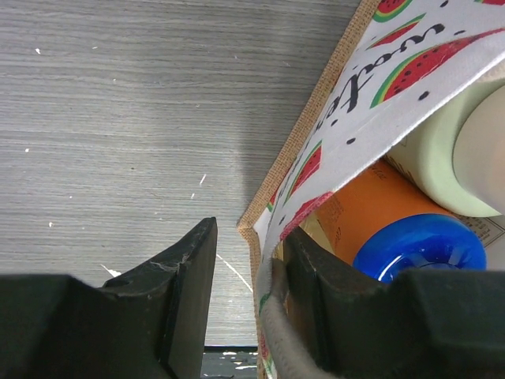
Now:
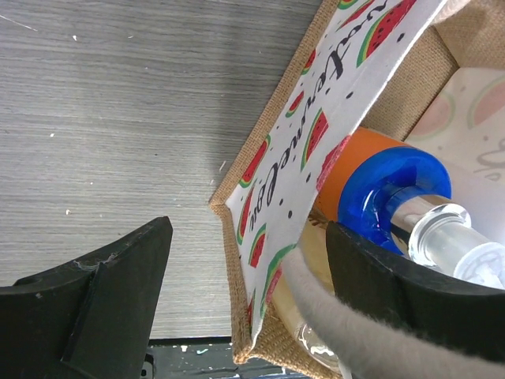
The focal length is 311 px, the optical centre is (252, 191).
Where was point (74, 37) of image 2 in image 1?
[37, 50]
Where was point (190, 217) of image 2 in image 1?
[173, 230]
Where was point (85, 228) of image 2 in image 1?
[69, 240]
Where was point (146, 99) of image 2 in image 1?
[117, 112]
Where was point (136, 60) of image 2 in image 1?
[102, 71]
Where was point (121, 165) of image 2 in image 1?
[98, 179]
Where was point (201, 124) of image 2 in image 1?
[177, 136]
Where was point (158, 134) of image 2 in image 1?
[133, 147]
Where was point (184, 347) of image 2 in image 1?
hidden
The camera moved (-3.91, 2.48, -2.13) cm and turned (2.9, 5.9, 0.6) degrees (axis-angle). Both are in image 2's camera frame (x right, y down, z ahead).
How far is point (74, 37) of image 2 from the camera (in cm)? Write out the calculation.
Match in image 1: (37, 50)
Lens distortion: small
Corrected for the turn = (37, 50) rotated by (-2.9, -5.9, -0.6) degrees = (-10, 61)
Parallax in x = -10 - 74 = -84 px
Pixels from centre = -10 - 252 = -262 px
Depth = (focal length × move right - pixels from centre × move ahead) / parallax = (311 × (-3.91) - (-262) × (-2.13)) / (-84) = (-1216.01 - 558.06) / (-84) = -1774.07 / (-84) = 21.1 cm
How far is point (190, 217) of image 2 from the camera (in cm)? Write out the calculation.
Match in image 1: (173, 230)
Lens distortion: small
Corrected for the turn = (173, 230) rotated by (-2.9, -5.9, -0.6) degrees = (138, 249)
Parallax in x = 138 - 190 = -52 px
Pixels from centre = 138 - 252 = -114 px
Depth = (focal length × move right - pixels from centre × move ahead) / parallax = (311 × (-3.91) - (-114) × (-2.13)) / (-52) = (-1216.01 - 242.82) / (-52) = -1458.83 / (-52) = 28.1 cm
